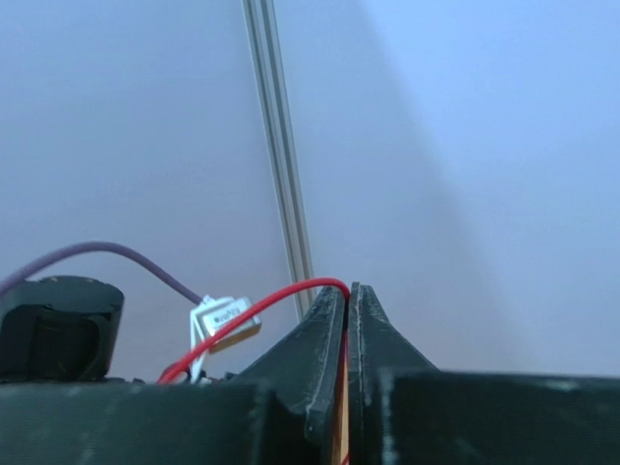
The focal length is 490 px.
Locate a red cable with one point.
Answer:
(253, 309)

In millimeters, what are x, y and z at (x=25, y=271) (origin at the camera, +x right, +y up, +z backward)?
(-335, -46, -603)

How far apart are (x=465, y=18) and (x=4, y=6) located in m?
0.469

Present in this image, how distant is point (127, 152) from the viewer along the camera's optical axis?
652 mm

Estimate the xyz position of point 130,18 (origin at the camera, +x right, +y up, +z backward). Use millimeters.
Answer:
(-212, 255, -605)

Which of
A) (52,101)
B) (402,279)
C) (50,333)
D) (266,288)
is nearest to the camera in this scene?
(50,333)

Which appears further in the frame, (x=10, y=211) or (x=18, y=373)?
(x=10, y=211)

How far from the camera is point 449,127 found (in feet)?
1.748

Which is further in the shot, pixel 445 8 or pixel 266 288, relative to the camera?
pixel 266 288

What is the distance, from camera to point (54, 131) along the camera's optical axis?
59.3 cm

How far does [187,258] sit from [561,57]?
561 mm

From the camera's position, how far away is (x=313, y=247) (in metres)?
0.861

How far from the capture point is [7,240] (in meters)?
0.600

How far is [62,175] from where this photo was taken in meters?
0.614

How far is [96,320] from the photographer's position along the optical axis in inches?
12.03

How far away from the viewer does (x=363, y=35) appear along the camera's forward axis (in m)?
0.579

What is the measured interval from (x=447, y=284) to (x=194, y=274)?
15.07 inches

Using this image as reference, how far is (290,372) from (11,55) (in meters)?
0.598
